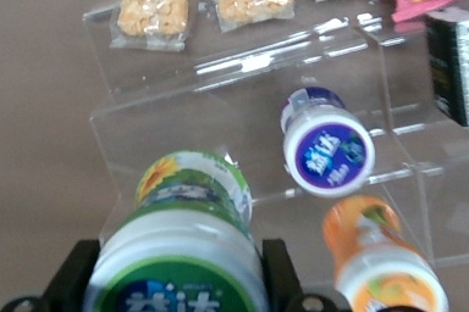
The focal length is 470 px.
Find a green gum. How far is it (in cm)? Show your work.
Location: (176, 296)
Opposite edges: (93, 268), (260, 268)
Size in pixels = 260 - 93 = 167 px
Real size: about 4.7 cm
Distance = focal length * real size / size in pixels = 470 * 4.7 / 167 = 13.2 cm
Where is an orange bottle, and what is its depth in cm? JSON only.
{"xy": [373, 263], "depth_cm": 25.0}
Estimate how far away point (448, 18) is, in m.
0.313
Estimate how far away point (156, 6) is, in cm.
39.6
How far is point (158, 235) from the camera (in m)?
0.132
